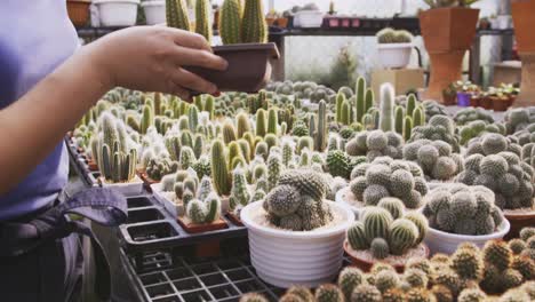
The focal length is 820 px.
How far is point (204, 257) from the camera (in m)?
1.252
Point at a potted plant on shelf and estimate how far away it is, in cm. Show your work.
Location: (296, 231)
Edge pixels: (290, 285), (303, 169)
Apparent size = √((303 - 290)² + (285 - 169)²) = 117 px
Real size ≈ 16.0 cm
Distance from the camera = focal length × real size / apparent size = 820 × 16.0 / 117 = 112.1 cm
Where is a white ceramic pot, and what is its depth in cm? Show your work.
Location: (296, 249)
Edge pixels: (249, 249), (343, 251)
Apparent size = √((343 - 249)² + (251 - 249)²) = 94 px
Real size ≈ 12.8 cm
Distance from the camera = focal length × real size / apparent size = 820 × 12.8 / 94 = 111.7 cm
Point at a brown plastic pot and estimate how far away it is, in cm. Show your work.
Location: (241, 66)
Edge pixels: (189, 70), (279, 56)
Apparent size = √((279 - 189)² + (70 - 56)²) = 91 px
Real size ≈ 11.6 cm
Distance from the camera = focal length × real size / apparent size = 820 × 11.6 / 91 = 104.5 cm
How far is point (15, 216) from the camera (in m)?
1.025
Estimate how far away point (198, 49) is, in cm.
95.1
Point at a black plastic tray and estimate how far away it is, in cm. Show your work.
Location: (164, 229)
Edge pixels: (119, 227), (244, 237)
Apparent size = √((244 - 119)² + (237 - 227)²) = 125 px
Real size ≈ 19.8 cm
Distance from the camera = focal length × real size / apparent size = 820 × 19.8 / 125 = 129.9 cm
